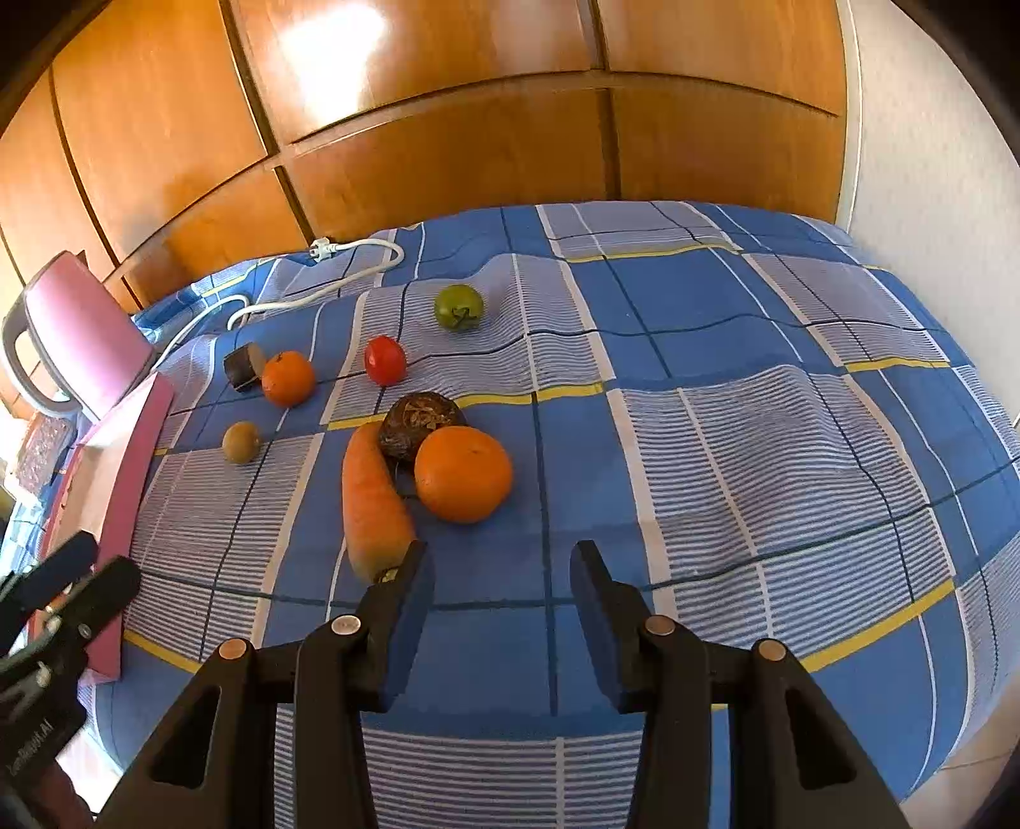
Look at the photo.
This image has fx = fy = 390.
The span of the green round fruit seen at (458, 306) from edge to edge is 3.3 cm.
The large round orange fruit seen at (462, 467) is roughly 3.8 cm across.
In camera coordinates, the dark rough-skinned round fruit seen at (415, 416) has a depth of 18.0 cm.
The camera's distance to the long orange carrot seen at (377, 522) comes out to 14.1 cm.
